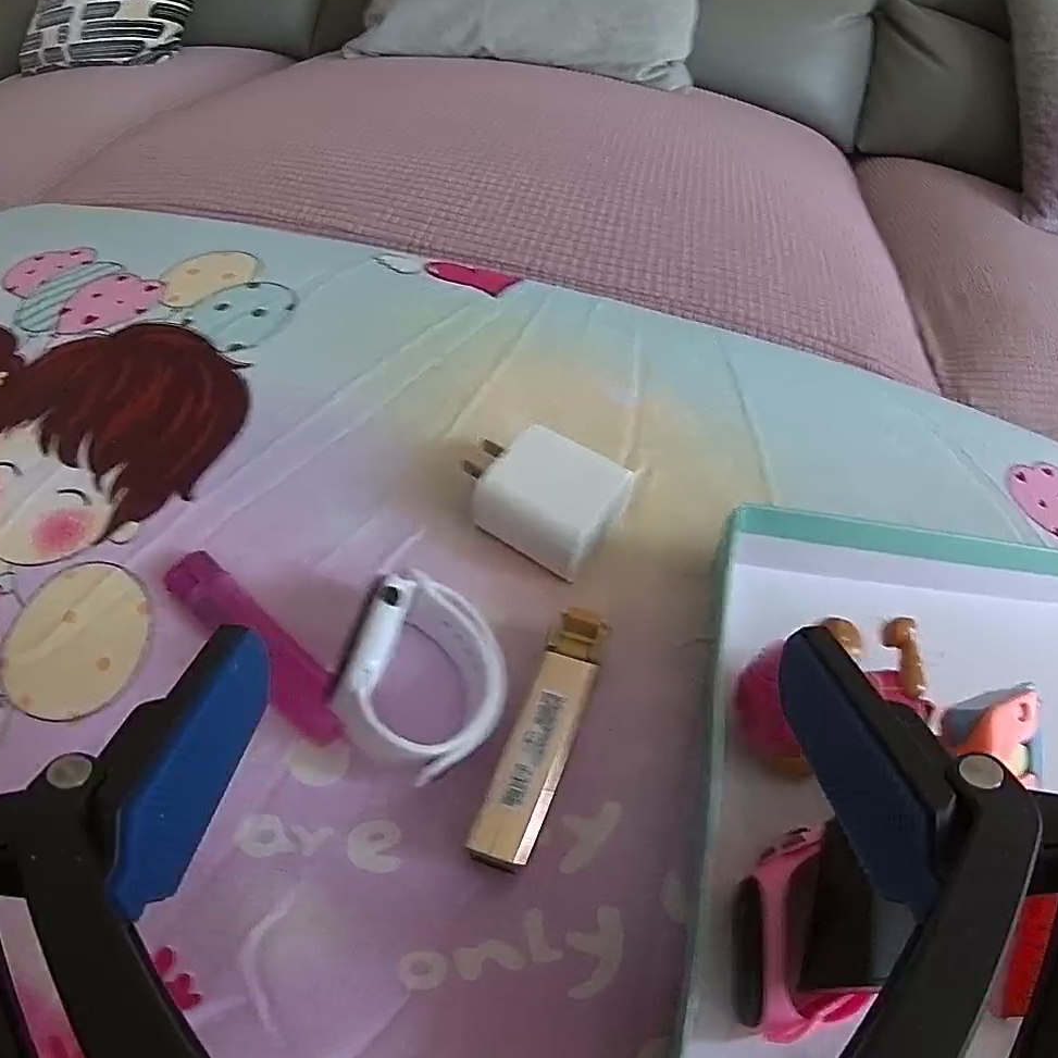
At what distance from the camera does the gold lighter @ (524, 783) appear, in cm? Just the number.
16.2
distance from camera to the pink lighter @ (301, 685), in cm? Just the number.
18.7
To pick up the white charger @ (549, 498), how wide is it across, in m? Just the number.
0.048
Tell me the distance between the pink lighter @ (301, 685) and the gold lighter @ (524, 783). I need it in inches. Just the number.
2.9
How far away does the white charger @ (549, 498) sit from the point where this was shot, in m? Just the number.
0.222
